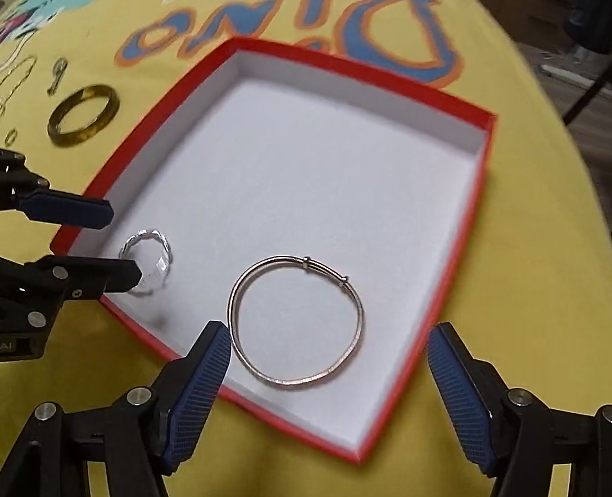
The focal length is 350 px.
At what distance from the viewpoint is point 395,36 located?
0.954 ft

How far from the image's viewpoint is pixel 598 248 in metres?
0.196

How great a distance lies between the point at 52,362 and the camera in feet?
0.533

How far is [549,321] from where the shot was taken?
16.9 centimetres

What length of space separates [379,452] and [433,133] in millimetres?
197

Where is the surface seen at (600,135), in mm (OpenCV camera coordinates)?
(1140, -436, 934)

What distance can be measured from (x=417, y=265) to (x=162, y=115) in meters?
0.192

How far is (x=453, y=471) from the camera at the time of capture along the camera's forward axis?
136 millimetres

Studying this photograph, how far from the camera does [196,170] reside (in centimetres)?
22.3

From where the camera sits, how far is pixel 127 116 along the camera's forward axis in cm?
25.4

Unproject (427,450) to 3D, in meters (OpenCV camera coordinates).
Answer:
(0.058, 0.100, 0.142)

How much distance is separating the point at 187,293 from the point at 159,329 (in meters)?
0.027

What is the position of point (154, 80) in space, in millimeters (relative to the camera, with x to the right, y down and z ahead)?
(-143, -152, 272)

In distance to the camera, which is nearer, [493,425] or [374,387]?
[493,425]

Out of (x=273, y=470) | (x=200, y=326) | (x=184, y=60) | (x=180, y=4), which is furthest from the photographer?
(x=180, y=4)

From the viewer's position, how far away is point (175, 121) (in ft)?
0.733

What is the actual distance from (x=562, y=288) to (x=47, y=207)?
0.306 meters

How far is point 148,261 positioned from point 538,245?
24.9cm

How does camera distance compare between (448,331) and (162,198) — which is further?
(162,198)

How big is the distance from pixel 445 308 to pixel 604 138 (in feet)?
4.584

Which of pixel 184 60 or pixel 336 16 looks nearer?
pixel 184 60

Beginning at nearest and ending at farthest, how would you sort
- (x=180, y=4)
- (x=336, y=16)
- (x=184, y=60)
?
(x=184, y=60)
(x=336, y=16)
(x=180, y=4)

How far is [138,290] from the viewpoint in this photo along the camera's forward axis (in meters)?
0.190
